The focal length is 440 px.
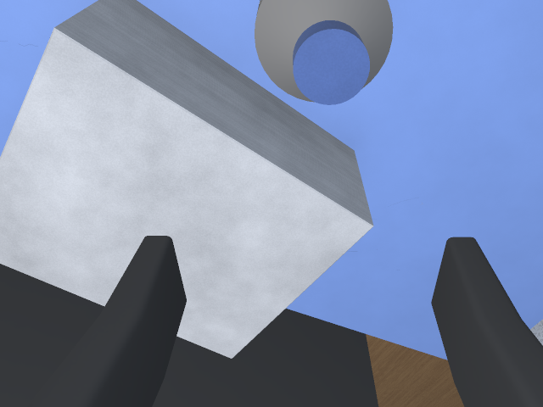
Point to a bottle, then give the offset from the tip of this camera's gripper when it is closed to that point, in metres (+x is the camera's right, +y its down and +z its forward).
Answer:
(322, 46), offset (0.011, -0.076, 0.061)

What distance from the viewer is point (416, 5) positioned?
0.29m

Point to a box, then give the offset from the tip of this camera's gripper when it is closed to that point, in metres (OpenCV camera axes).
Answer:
[170,167], offset (-0.066, -0.037, 0.148)

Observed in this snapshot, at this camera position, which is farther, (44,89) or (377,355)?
(377,355)

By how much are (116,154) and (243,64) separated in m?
0.12

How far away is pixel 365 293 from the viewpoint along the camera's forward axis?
0.45m

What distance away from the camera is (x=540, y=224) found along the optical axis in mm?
394

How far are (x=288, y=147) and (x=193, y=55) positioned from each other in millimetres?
85

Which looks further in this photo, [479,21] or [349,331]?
[349,331]

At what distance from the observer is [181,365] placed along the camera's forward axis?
61.9 cm

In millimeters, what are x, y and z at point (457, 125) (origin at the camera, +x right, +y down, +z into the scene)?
(145, -61, 340)

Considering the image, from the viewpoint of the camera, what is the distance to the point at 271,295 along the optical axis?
1.026ft

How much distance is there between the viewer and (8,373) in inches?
20.58

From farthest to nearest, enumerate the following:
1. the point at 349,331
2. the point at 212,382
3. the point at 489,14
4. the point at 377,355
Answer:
the point at 377,355 > the point at 349,331 > the point at 212,382 > the point at 489,14

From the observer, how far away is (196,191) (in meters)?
0.26

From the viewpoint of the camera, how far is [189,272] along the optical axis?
30.1cm

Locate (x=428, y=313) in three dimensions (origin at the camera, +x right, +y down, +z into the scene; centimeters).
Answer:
(16.9, 11.8, 46.8)

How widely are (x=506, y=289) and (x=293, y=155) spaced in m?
0.31

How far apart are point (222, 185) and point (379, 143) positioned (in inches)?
5.97
